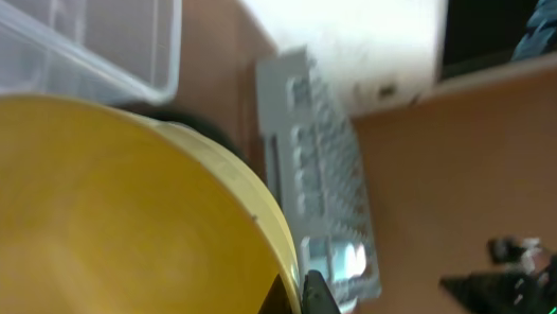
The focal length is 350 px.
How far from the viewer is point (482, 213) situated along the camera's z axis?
3.188ft

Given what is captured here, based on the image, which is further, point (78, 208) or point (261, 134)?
point (261, 134)

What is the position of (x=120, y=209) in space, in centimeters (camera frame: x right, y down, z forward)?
(-5.7, 1.9, 12.8)

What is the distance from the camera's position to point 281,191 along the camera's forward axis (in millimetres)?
564

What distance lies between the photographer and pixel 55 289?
124 mm

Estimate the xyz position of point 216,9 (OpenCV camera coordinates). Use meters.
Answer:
(-0.096, -0.232, 0.555)

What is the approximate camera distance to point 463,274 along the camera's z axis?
0.960m

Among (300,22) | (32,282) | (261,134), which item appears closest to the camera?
(32,282)

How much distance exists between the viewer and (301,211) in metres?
0.542

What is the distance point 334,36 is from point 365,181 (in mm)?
513

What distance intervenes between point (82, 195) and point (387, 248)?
3.485ft

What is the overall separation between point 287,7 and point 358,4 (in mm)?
147

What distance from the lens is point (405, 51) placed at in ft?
2.873

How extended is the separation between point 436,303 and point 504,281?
1.959 ft

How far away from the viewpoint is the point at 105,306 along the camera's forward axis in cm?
12.9

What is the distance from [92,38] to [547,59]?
1.128 metres

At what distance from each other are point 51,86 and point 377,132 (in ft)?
3.369

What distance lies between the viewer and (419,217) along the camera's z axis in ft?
3.412

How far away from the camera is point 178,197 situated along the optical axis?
0.125 m

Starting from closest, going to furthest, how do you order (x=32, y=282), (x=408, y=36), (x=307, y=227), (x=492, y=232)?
1. (x=32, y=282)
2. (x=307, y=227)
3. (x=408, y=36)
4. (x=492, y=232)

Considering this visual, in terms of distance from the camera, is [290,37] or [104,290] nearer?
[104,290]

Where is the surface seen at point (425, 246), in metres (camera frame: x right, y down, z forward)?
(0.451, 0.275, 1.017)

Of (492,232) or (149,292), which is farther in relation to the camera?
(492,232)
